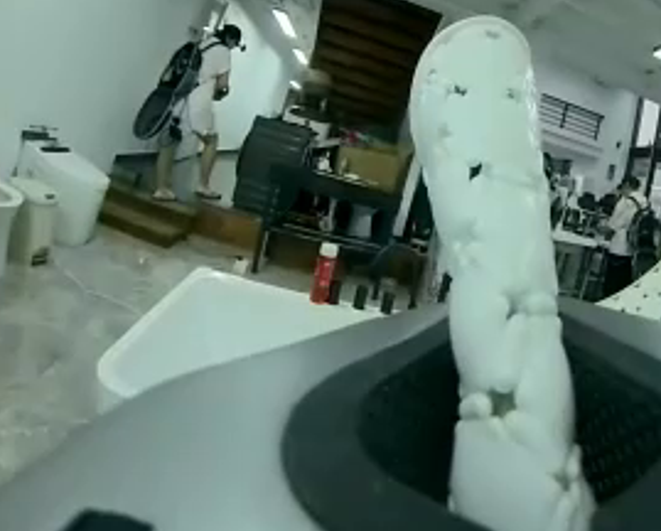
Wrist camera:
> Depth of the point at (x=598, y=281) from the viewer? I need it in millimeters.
Estimated at 3202 millimeters.
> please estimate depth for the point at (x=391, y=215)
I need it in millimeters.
Around 3341 millimeters.
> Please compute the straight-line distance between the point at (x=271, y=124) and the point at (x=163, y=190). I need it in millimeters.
Just about 1071 millimeters.
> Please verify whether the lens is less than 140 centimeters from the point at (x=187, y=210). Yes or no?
no
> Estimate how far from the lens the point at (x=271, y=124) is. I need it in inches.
Approximately 128 inches.
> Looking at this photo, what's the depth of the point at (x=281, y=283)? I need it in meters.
The camera is 2.95 meters from the point at (x=281, y=283).
